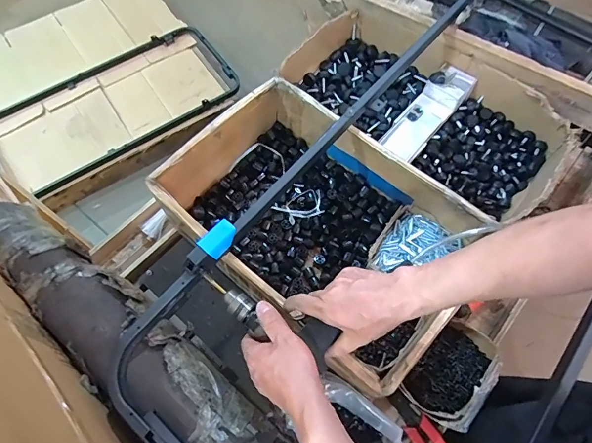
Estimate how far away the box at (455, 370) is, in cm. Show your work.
Opposite edges: (486, 335), (427, 416)
Actual size ≈ 17.2 cm
Size in pixels = √((486 - 427)² + (416 - 335)²) = 100 px
Focal length ≈ 390 px
Distance = focal length · actual size / size in pixels = 390 · 17.2 / 100 = 67.1 cm
